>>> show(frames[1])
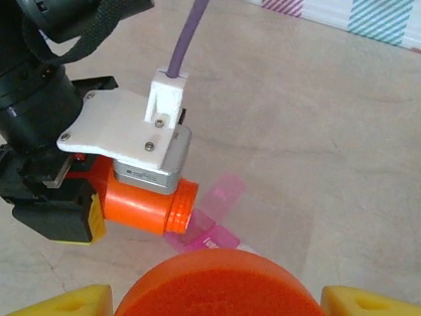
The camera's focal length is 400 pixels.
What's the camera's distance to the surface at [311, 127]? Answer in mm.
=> 461
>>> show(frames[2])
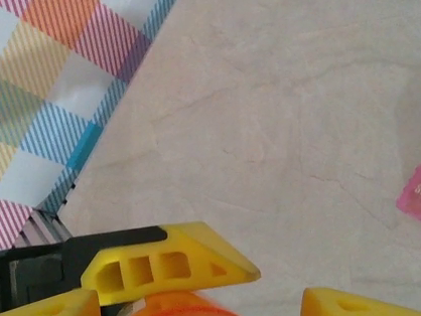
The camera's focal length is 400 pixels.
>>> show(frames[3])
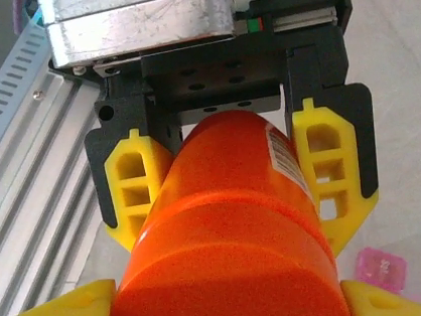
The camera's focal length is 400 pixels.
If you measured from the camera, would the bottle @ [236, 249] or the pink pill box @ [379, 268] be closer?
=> bottle
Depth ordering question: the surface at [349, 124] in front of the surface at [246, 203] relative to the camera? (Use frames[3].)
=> No
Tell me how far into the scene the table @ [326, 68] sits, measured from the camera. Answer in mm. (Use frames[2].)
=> 402
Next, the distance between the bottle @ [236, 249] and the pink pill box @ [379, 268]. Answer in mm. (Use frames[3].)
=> 323
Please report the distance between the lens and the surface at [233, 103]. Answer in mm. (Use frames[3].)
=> 178
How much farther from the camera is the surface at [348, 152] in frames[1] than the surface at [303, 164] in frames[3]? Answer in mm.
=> 289
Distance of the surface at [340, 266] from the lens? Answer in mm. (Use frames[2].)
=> 329
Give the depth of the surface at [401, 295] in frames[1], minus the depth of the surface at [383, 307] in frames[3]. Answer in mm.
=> 227
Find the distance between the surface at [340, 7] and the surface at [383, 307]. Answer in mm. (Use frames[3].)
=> 103
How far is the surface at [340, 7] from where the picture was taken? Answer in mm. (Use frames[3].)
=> 139
